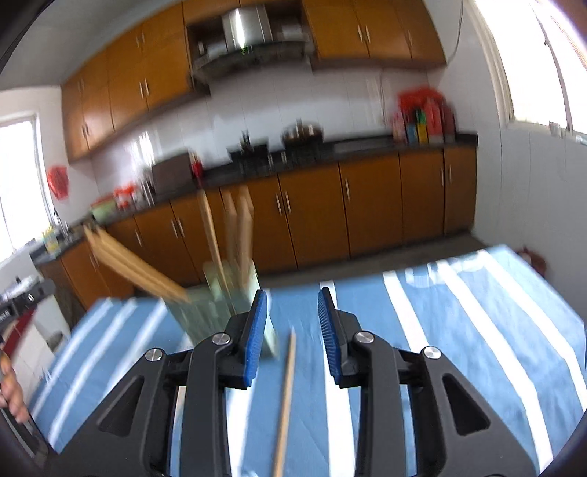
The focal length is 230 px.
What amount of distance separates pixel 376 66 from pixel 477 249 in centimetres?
171.2

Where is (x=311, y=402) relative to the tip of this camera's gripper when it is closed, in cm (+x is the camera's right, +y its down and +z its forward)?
(2.3, 17.6, 10.9)

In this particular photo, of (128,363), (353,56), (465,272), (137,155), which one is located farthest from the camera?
(137,155)

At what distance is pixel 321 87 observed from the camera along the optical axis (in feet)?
5.222

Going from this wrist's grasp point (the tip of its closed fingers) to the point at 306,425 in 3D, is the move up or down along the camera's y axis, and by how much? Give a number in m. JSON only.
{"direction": "down", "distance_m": 0.191}

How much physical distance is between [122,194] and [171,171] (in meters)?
0.619

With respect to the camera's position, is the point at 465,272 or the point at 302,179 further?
the point at 302,179

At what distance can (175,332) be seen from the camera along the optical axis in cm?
39.7

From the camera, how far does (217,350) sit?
7.1 cm

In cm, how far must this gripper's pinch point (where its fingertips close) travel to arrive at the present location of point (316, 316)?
28.1

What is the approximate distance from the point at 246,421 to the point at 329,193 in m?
1.323

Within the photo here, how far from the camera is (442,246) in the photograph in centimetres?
151.0

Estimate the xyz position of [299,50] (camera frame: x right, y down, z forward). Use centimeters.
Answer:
(4.5, -138.2, 124.6)

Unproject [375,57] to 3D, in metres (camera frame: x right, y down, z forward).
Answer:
(0.602, -1.328, 1.184)

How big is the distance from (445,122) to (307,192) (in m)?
1.309

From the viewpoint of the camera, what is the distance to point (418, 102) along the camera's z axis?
1396mm

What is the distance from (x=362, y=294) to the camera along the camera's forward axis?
1.361ft

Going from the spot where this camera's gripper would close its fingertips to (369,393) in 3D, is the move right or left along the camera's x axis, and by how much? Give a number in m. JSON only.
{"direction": "right", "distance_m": 0.021}

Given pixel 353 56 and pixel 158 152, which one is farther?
pixel 158 152

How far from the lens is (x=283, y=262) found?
1.606 meters

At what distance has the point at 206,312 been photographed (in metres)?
0.271

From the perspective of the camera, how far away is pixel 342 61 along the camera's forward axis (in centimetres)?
127.7

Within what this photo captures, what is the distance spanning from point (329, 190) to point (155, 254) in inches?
54.77

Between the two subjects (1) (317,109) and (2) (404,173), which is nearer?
(2) (404,173)

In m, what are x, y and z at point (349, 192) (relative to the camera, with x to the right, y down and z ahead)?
(0.357, -0.292, 1.401)

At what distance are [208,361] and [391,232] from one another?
5.359ft

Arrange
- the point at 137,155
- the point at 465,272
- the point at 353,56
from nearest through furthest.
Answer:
the point at 465,272, the point at 353,56, the point at 137,155
